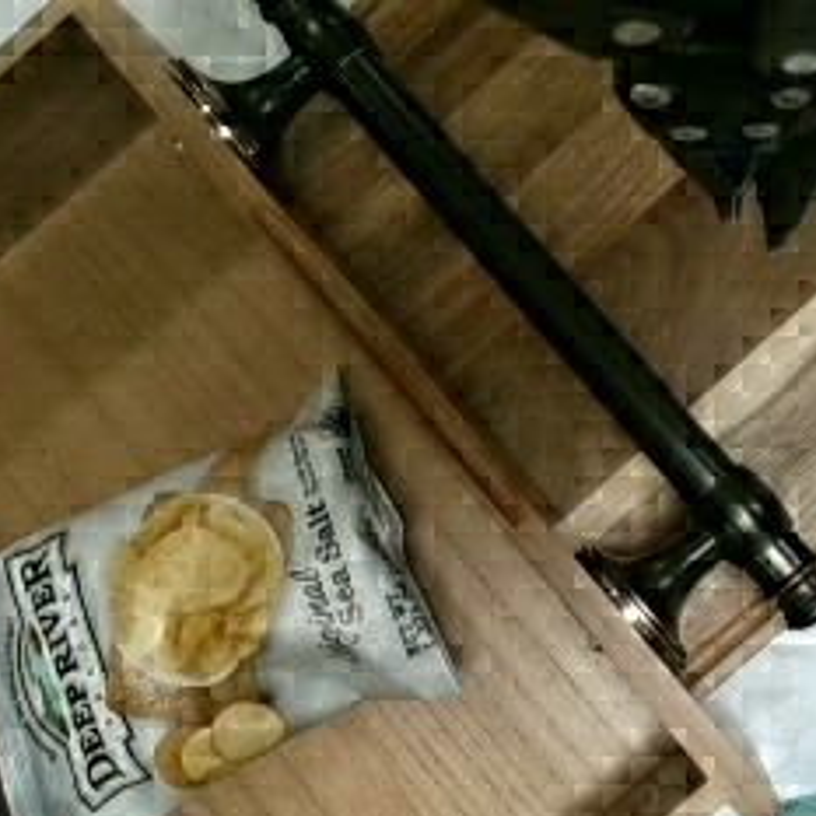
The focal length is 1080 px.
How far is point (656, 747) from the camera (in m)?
0.414
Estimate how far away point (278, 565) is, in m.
0.384
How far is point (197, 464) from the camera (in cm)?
41.1
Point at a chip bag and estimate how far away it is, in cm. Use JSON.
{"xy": [201, 618], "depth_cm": 38.7}
